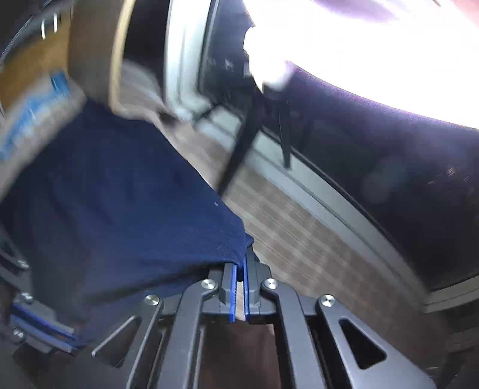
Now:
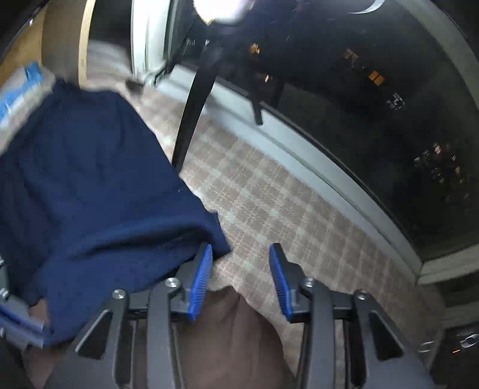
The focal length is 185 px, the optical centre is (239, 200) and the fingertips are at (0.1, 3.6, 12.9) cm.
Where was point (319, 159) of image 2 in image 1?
[340, 202]
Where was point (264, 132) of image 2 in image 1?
[291, 176]
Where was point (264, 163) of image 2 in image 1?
[290, 207]
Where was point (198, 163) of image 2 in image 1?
[233, 206]
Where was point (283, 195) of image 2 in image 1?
[306, 237]
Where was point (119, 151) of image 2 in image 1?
[152, 176]
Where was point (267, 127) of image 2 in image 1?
[294, 171]
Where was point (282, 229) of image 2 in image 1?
[303, 267]
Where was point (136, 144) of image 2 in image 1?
[170, 171]
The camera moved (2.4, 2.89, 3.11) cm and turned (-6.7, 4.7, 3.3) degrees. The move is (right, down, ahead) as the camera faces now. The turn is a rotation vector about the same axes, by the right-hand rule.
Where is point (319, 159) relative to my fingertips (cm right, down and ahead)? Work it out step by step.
In image 1: (340, 202)
Lens distortion: too large to triangulate
Estimated depth ≈ 29.9 cm
Right of the camera ≈ 14.1 cm
Down from the camera ≈ -7.3 cm
Offset = (right, down, depth) - fingertips = (14.1, -7.3, 29.9) - (0.1, 3.6, 12.9) = (14.0, -10.9, 17.0) cm
If I closed now, would that point be between the fingertips? no
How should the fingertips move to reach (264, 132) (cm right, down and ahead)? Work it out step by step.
In image 1: (291, 176)
Lens distortion: too large to triangulate
Estimated depth ≈ 29.7 cm
Right of the camera ≈ 4.1 cm
Down from the camera ≈ -11.5 cm
Offset = (right, down, depth) - fingertips = (4.1, -11.5, 29.7) - (0.1, 3.6, 12.9) = (4.0, -15.1, 16.8) cm
If I closed now, would that point be between the fingertips? no
